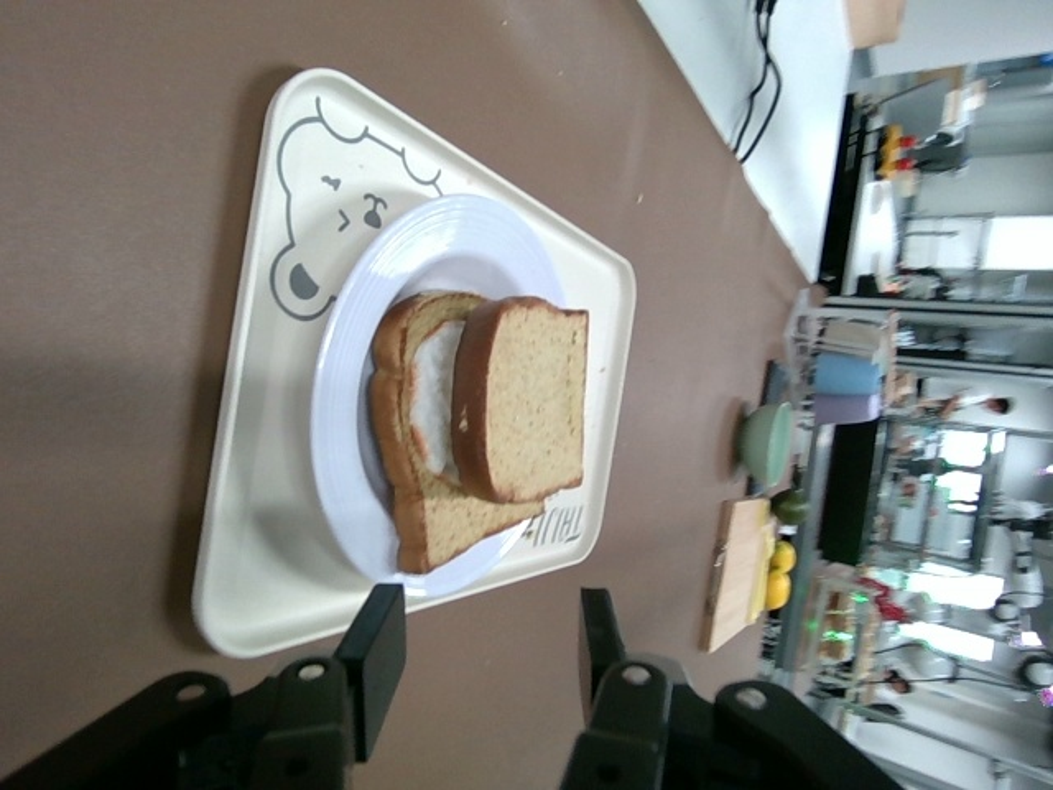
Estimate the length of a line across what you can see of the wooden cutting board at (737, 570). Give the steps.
Real span ≈ 24.1 cm
Opposite edges: (722, 644), (753, 499)
Span in pixels = sqrt((753 - 722)^2 + (644 - 499)^2) = 148 px
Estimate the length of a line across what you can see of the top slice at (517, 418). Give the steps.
Real span ≈ 10.6 cm
Opposite edges: (515, 501), (521, 297)
Span in pixels = sqrt((521 - 515)^2 + (501 - 297)^2) = 204 px
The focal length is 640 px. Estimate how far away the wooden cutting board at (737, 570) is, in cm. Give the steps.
Distance = focal length * real span / span in pixels = 640 * 24.1 / 148 = 104.2 cm
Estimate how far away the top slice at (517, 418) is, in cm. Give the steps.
Distance = focal length * real span / span in pixels = 640 * 10.6 / 204 = 33.3 cm
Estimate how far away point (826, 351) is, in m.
1.21
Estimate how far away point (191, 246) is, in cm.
25.4
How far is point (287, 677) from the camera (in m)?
0.12
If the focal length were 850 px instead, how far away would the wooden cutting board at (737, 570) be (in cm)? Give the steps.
Distance = focal length * real span / span in pixels = 850 * 24.1 / 148 = 138.4 cm
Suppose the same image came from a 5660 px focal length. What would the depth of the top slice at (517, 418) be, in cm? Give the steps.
Distance = focal length * real span / span in pixels = 5660 * 10.6 / 204 = 294.1 cm
